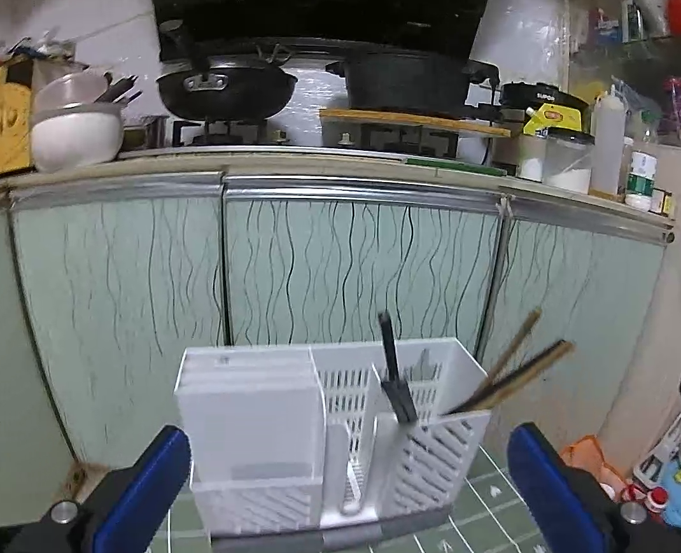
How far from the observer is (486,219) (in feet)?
2.009

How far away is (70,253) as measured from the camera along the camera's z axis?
58.5 cm

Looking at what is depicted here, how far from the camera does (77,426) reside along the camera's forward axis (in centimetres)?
71.2

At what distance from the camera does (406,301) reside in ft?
2.140

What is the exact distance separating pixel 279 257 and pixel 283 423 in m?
0.381

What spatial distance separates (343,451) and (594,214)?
0.625 metres

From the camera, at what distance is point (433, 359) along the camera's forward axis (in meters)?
0.348

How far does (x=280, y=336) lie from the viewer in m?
0.662

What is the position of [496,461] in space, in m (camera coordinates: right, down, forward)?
(0.202, 0.232, 0.432)

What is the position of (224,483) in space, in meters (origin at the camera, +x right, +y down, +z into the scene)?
(-0.089, 0.154, 0.256)

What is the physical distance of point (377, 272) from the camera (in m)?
0.634

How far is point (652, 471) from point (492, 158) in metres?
0.915

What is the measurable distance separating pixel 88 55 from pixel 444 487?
1471mm

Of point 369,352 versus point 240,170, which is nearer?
point 369,352

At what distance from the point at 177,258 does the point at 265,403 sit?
0.424m

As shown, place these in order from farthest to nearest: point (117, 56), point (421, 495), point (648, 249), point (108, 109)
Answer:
point (117, 56)
point (648, 249)
point (108, 109)
point (421, 495)

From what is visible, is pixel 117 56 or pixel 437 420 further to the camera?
pixel 117 56

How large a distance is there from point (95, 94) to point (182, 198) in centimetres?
28.9

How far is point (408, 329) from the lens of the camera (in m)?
0.669

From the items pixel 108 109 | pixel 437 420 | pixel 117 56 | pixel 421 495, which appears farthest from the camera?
pixel 117 56

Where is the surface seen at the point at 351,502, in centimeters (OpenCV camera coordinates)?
(0.9, 19.1, 29.3)

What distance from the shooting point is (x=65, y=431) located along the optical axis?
28.13 inches

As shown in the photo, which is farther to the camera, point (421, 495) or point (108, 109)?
point (108, 109)
